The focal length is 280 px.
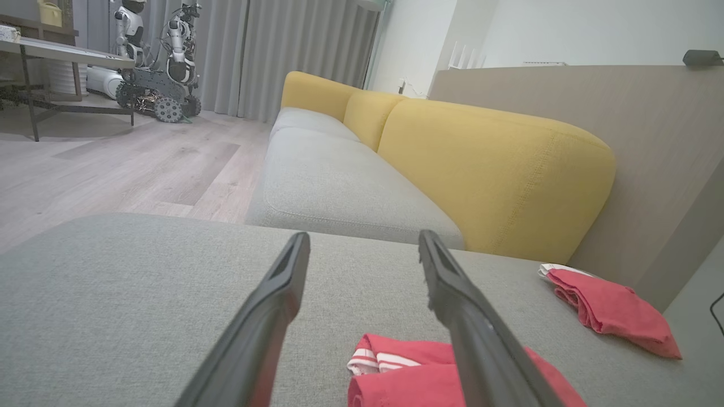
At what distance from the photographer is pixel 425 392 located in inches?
7.77

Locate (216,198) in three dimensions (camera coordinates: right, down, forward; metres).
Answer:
(-0.680, -0.083, 1.292)

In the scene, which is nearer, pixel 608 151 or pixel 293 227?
pixel 293 227

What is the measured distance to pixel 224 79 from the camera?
3.121m

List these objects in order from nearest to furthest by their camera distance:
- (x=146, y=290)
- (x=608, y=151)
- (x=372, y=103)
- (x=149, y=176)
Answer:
(x=146, y=290)
(x=608, y=151)
(x=149, y=176)
(x=372, y=103)

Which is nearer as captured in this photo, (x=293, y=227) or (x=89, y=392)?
(x=89, y=392)

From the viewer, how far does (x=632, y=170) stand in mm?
709

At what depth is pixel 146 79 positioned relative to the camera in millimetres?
2307

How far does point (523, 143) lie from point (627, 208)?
33.4 cm

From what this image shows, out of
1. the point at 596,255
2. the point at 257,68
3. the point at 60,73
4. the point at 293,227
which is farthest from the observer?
the point at 257,68

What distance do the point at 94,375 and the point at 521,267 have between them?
62.0 cm

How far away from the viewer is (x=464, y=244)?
810 mm

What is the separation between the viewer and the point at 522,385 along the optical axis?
53 millimetres

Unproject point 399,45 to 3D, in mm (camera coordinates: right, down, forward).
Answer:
(338, -1531, 2450)

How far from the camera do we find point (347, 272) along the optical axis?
0.372 meters

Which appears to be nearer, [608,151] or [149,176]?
[608,151]

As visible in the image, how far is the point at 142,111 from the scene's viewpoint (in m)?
2.285

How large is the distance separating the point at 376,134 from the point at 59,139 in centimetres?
176.2

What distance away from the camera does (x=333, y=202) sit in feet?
2.184

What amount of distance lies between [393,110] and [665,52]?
1098mm

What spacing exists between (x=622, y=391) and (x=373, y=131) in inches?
65.53

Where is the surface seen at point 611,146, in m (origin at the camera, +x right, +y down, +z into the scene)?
(0.715, -0.200, 0.765)

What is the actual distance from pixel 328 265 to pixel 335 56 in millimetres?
3534
